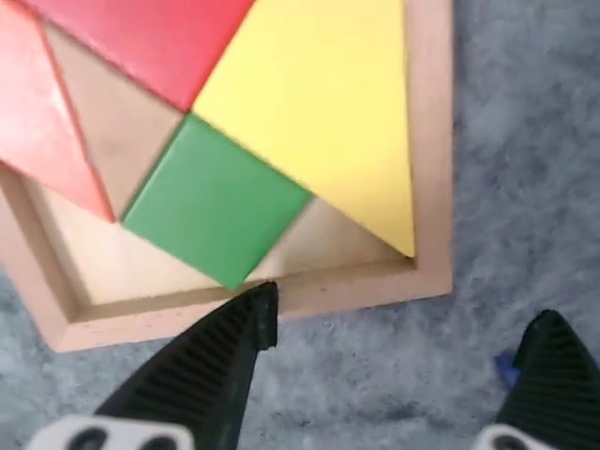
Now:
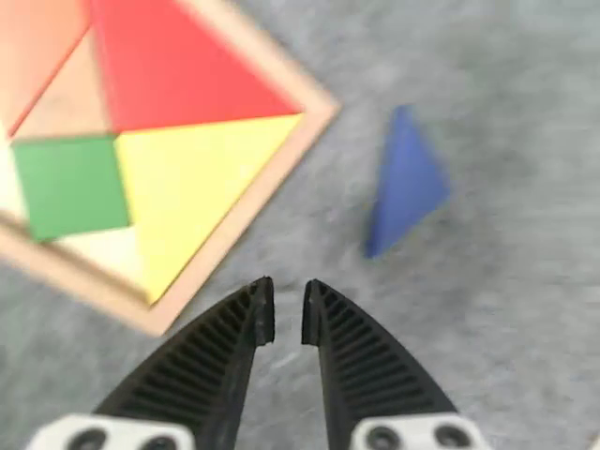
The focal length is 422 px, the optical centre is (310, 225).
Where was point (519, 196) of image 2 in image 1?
out of view
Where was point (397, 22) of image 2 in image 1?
[511, 32]
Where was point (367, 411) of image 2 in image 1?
on the gripper
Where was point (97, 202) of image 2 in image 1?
hidden
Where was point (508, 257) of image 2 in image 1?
out of view
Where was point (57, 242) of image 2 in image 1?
hidden
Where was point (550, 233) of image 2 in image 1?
out of view
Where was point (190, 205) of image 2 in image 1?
hidden
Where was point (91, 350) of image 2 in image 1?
out of view
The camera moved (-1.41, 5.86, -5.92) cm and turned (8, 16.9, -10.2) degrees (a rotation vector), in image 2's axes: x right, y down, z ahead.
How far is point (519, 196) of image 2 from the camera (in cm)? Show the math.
Match in image 1: out of view, so can't triangulate
Depth ≈ 21.3 cm
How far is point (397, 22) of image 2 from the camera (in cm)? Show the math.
Match in image 1: (511, 32)
Lens distortion: small
Without the rotation = (511, 32) rotated by (-8, -16.9, 10.2) degrees = (390, 136)
Disparity in y = 136 - 22 = 114 px
Pixels from centre = 136 - 225 = -89 px
Depth = (focal length * move down - pixels from centre * move ahead) / disparity = (422 * 5.86 - (-89) * (-5.92)) / 114 = (2472.92 - 526.88) / 114 = 1946.04 / 114 = 17.1 cm
